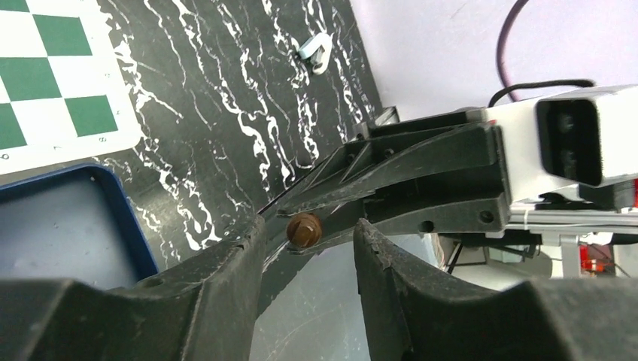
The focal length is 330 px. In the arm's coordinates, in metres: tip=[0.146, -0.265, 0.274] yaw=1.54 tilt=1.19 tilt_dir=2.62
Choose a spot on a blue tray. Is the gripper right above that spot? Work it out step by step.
Blue tray: pixel (71, 236)
Spot straight below the gripper: (127, 216)
Offset right in the image: about -0.030 m
Offset up in the image: about -0.019 m
Image right, in the arm's axes = (cos(yaw), sin(yaw)) = (cos(1.54), sin(1.54)) = (0.031, 1.000)
Image up, in the arm's axes = (-sin(yaw), cos(yaw)) = (-1.000, 0.031)
Move = offset right * image right + offset up * image up = -0.030 * (0.031, 1.000) + (-0.019) * (-1.000, 0.031) = (0.018, -0.031) m
Goal = tip + move = (0.146, -0.265) + (0.018, -0.031) = (0.164, -0.296) m
Distance to move = sqrt(0.018^2 + (-0.031)^2) = 0.036 m
Lined up (within 0.02 m)? 0.036 >= 0.02, so no
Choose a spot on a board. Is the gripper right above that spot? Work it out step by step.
Board: pixel (67, 113)
Spot straight below the gripper: (127, 216)
Offset right in the image: about -0.040 m
Offset up in the image: about 0.095 m
Image right, in the arm's axes = (cos(yaw), sin(yaw)) = (cos(1.54), sin(1.54)) = (0.031, 1.000)
Image up, in the arm's axes = (-sin(yaw), cos(yaw)) = (-1.000, 0.031)
Move = offset right * image right + offset up * image up = -0.040 * (0.031, 1.000) + 0.095 * (-1.000, 0.031) = (-0.096, -0.037) m
Goal = tip + move = (0.146, -0.265) + (-0.096, -0.037) = (0.050, -0.302) m
Distance to move = sqrt((-0.096)^2 + (-0.037)^2) = 0.103 m
Lined up (within 0.02 m)? 0.103 >= 0.02, so no
